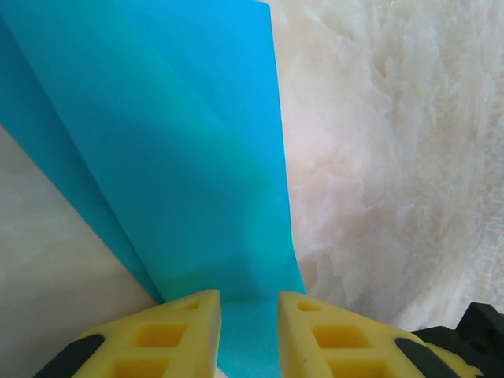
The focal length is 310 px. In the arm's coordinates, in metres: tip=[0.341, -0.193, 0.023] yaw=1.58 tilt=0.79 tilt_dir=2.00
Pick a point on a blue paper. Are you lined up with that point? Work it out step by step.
Blue paper: at (167, 105)
Where the gripper would land if it went straight down: (234, 296)
Gap right in the image ~ -0.020 m
Gap up in the image ~ 0.057 m
Image right, in the arm's axes = (cos(yaw), sin(yaw)) = (cos(1.58), sin(1.58)) = (-0.009, 1.000)
Image up, in the arm's axes = (-sin(yaw), cos(yaw)) = (-1.000, -0.009)
Move = gap right * image right + gap up * image up = -0.020 * (-0.009, 1.000) + 0.057 * (-1.000, -0.009) = (-0.057, -0.021) m
Target = tip + move = (0.341, -0.193) + (-0.057, -0.021) = (0.284, -0.214) m
Distance to move = sqrt((-0.057)**2 + (-0.021)**2) = 0.061 m
Lined up (within 0.02 m)? 0.061 >= 0.02, so no
